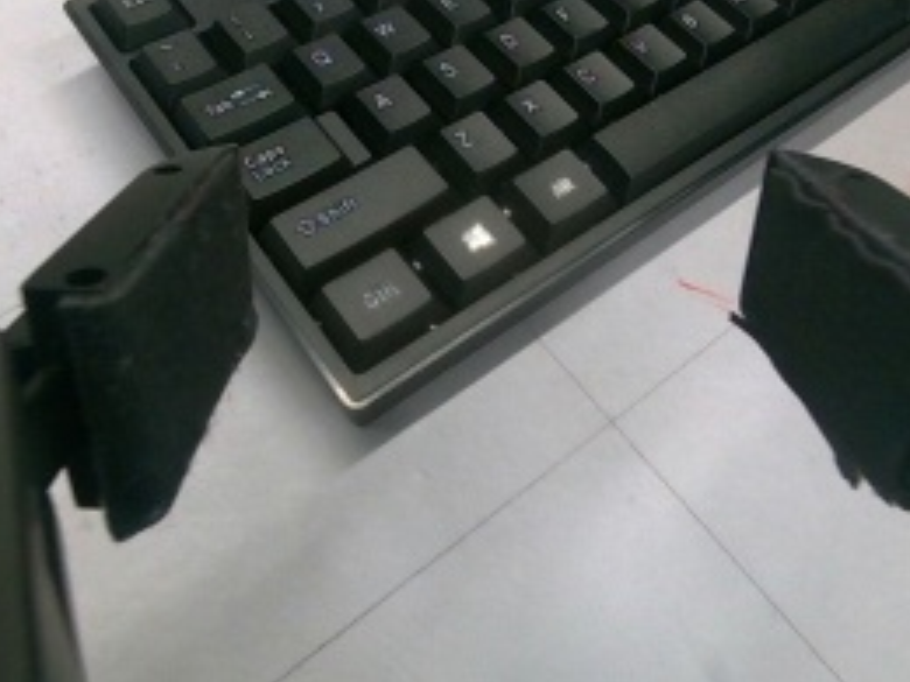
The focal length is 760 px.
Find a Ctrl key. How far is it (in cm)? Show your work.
Location: (379, 309)
Endpoints: (334, 335), (419, 280)
Span in the image = √((419 − 334)² + (335 − 280)²) = 101 px
True span ≈ 2.0 cm
Distance = focal length × true span ÷ span in the image = 760 × 2.0 ÷ 101 = 15.0 cm
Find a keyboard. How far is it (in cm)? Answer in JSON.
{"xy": [495, 54], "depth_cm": 18.4}
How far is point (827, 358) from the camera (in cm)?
8.9
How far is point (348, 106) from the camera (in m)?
0.172
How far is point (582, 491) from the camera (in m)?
0.147
